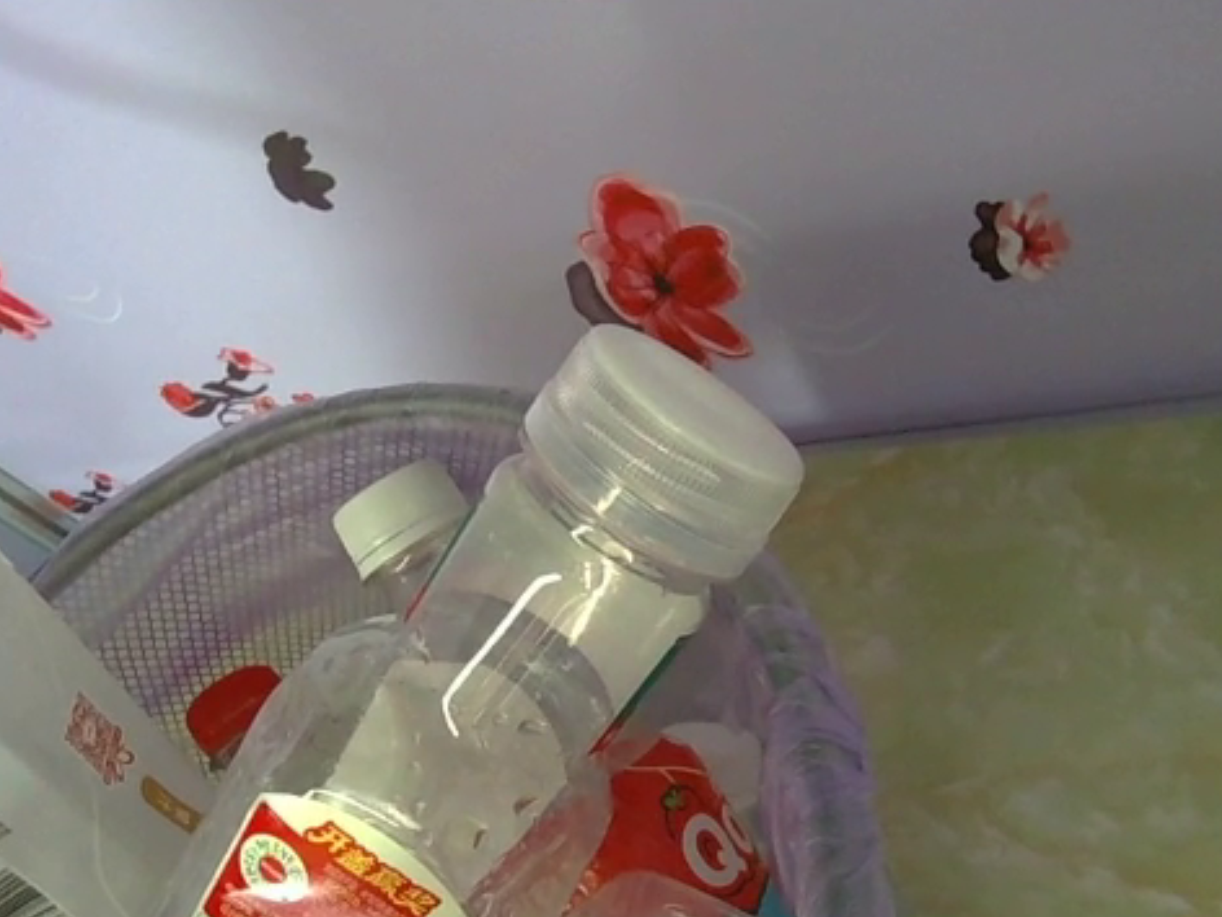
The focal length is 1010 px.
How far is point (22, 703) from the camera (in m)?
0.20
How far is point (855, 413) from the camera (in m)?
0.52
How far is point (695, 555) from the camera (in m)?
0.15
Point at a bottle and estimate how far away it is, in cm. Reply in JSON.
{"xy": [405, 825], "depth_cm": 15.6}
